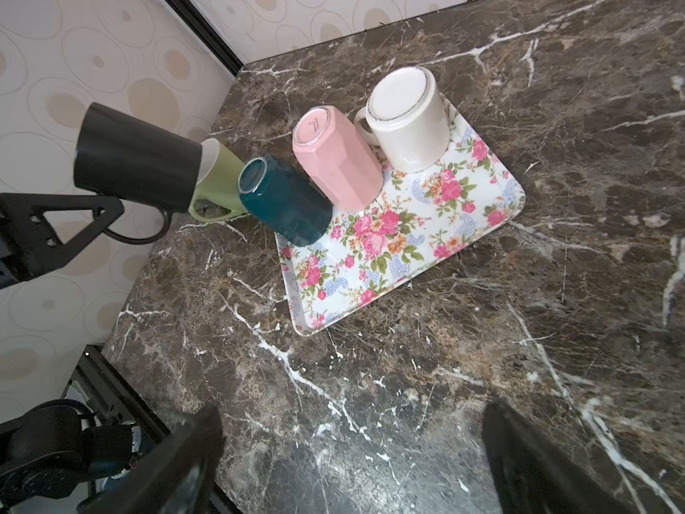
Is the floral tray at (411, 249) located at the right of the gripper, in this picture? (yes/no) -> yes
What forward advance puts the fingertips level with the floral tray at (411, 249)? Answer in inches. -> 9.4
Distance from the jaw tips to the mug at (135, 159) along the approach axis? Answer in inches. -> 9.2
hmm, the mug at (135, 159)... left of my hand or right? -> left
Given the wrist camera frame, should the end effector be moved up or down to point directly at the mug at (135, 159)? -> up
